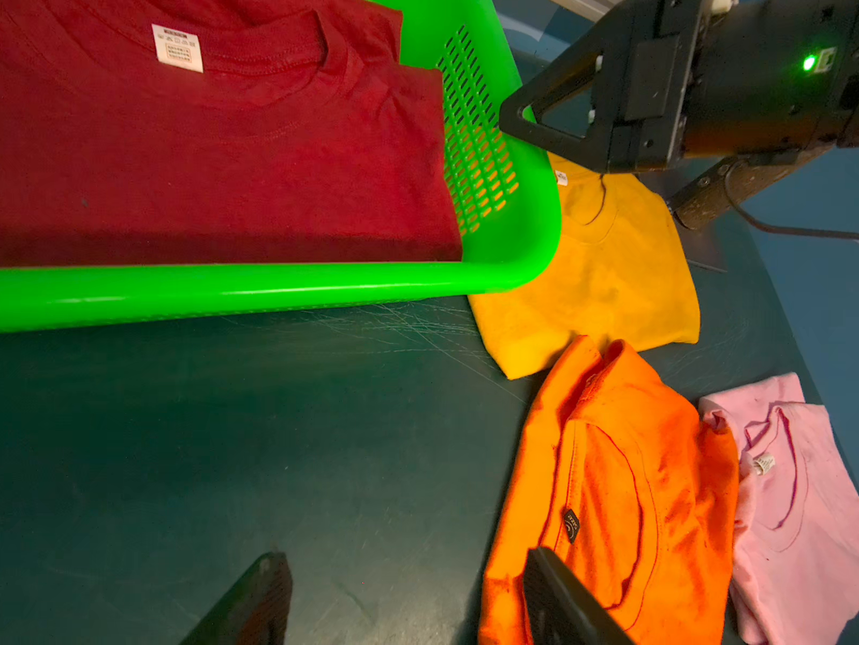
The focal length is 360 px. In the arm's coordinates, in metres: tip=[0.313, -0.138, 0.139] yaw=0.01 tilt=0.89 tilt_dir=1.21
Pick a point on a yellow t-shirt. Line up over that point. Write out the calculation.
Yellow t-shirt: pixel (614, 287)
Going straight down, the gripper lands at: (321, 503)
Offset right in the image ≈ 0.267 m
Offset up in the image ≈ 0.172 m
Image right, in the arm's axes = (cos(yaw), sin(yaw)) = (cos(0.01), sin(0.01)) = (1.000, 0.010)
Image up, in the arm's axes = (-sin(yaw), cos(yaw)) = (-0.010, 1.000)
Move = offset right × image right + offset up × image up = 0.267 × (1.000, 0.010) + 0.172 × (-0.010, 1.000) = (0.265, 0.175) m
Target = tip + move = (0.313, -0.138) + (0.265, 0.175) = (0.578, 0.037) m
Distance to move = √(0.265² + 0.175²) = 0.318 m
Lined up before the move (within 0.02 m)? 0.318 ≥ 0.02, so no
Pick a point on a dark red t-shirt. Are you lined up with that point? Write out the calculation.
Dark red t-shirt: pixel (78, 153)
Going straight down, the gripper lands at: (321, 503)
Offset right in the image ≈ -0.146 m
Offset up in the image ≈ 0.168 m
Image right, in the arm's axes = (cos(yaw), sin(yaw)) = (cos(0.01), sin(0.01)) = (1.000, 0.010)
Image up, in the arm's axes = (-sin(yaw), cos(yaw)) = (-0.010, 1.000)
Move = offset right × image right + offset up × image up = -0.146 × (1.000, 0.010) + 0.168 × (-0.010, 1.000) = (-0.148, 0.167) m
Target = tip + move = (0.313, -0.138) + (-0.148, 0.167) = (0.165, 0.029) m
Distance to move = √((-0.148)² + 0.167²) = 0.223 m
Lined up (within 0.02 m)? 0.223 ≥ 0.02, so no
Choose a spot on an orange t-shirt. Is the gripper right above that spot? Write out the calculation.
Orange t-shirt: pixel (621, 462)
Going straight down, the gripper lands at: (321, 503)
Offset right in the image ≈ 0.241 m
Offset up in the image ≈ 0.022 m
Image right, in the arm's axes = (cos(yaw), sin(yaw)) = (cos(0.01), sin(0.01)) = (1.000, 0.010)
Image up, in the arm's axes = (-sin(yaw), cos(yaw)) = (-0.010, 1.000)
Move = offset right × image right + offset up × image up = 0.241 × (1.000, 0.010) + 0.022 × (-0.010, 1.000) = (0.241, 0.024) m
Target = tip + move = (0.313, -0.138) + (0.241, 0.024) = (0.554, -0.114) m
Distance to move = √(0.241² + 0.024²) = 0.242 m
Lined up (within 0.02 m)? 0.242 ≥ 0.02, so no
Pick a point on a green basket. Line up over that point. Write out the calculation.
Green basket: pixel (500, 173)
Going straight down, the gripper lands at: (321, 503)
Offset right in the image ≈ 0.089 m
Offset up in the image ≈ 0.190 m
Image right, in the arm's axes = (cos(yaw), sin(yaw)) = (cos(0.01), sin(0.01)) = (1.000, 0.010)
Image up, in the arm's axes = (-sin(yaw), cos(yaw)) = (-0.010, 1.000)
Move = offset right × image right + offset up × image up = 0.089 × (1.000, 0.010) + 0.190 × (-0.010, 1.000) = (0.087, 0.191) m
Target = tip + move = (0.313, -0.138) + (0.087, 0.191) = (0.400, 0.053) m
Distance to move = √(0.087² + 0.191²) = 0.210 m
Lined up before the move (within 0.02 m)? 0.210 ≥ 0.02, so no
